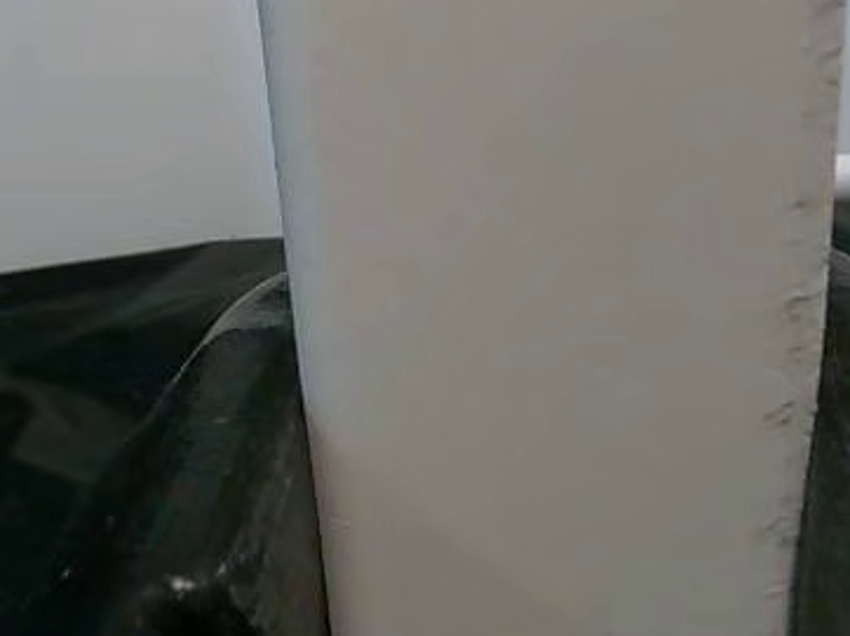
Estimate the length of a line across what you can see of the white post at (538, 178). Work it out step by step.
Real size: about 3.5 cm
Opposite edges: (282, 178), (830, 178)
Size in pixels = 830 - 282 = 548 px
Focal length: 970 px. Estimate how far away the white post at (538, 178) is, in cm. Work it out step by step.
Distance from the camera = focal length * real size / size in pixels = 970 * 3.5 / 548 = 6.2 cm
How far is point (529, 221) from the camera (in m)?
0.06
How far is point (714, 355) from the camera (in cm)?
6.5
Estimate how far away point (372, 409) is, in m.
0.06
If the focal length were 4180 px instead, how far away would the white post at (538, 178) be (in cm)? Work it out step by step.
Distance from the camera = focal length * real size / size in pixels = 4180 * 3.5 / 548 = 26.7 cm
